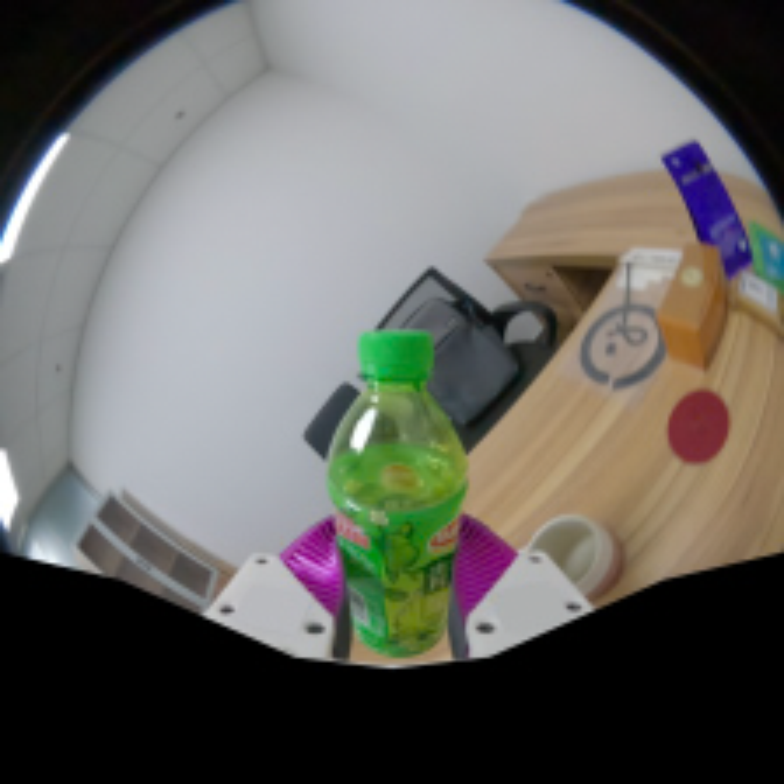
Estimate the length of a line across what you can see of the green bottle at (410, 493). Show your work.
Actual span ≈ 4.2 cm
Endpoints: (330, 493), (463, 493)
Span in pixels = 463 − 330 = 133 px
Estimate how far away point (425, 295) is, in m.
1.14
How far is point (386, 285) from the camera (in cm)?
144.6
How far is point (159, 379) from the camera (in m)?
1.42
